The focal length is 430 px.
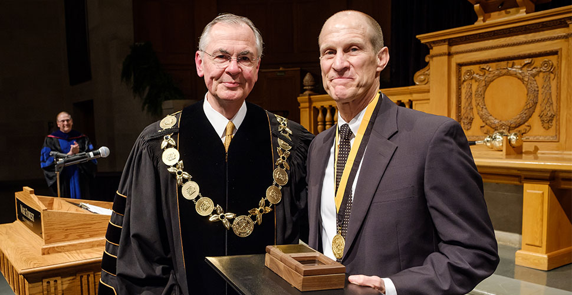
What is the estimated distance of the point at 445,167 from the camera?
140 centimetres

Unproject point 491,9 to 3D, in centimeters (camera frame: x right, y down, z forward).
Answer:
(209, -140, 443)

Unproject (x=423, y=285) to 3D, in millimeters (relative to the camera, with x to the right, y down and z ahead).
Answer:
(420, 422, 1331)

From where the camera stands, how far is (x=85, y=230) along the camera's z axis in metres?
2.62

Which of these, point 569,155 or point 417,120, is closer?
point 417,120

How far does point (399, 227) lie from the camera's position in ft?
4.79

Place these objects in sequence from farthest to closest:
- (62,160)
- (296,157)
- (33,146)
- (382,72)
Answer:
1. (33,146)
2. (382,72)
3. (62,160)
4. (296,157)

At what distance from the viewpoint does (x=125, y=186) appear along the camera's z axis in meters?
2.00

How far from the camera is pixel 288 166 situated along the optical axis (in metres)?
2.13

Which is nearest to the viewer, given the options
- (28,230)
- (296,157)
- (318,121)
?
(296,157)

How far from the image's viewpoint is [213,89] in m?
1.93

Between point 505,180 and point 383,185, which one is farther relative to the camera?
point 505,180

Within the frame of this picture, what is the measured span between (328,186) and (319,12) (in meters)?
9.63

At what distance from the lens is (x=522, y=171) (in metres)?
3.66

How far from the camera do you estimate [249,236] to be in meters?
2.02

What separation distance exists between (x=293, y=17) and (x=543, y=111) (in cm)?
775

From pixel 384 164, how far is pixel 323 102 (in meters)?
4.74

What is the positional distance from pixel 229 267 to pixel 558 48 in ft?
12.7

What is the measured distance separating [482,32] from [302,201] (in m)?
3.25

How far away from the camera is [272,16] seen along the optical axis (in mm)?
10930

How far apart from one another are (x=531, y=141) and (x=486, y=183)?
68cm

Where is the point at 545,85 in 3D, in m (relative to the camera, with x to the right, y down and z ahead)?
(2.40, -0.57, 4.02)

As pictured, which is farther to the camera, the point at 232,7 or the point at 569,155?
the point at 232,7
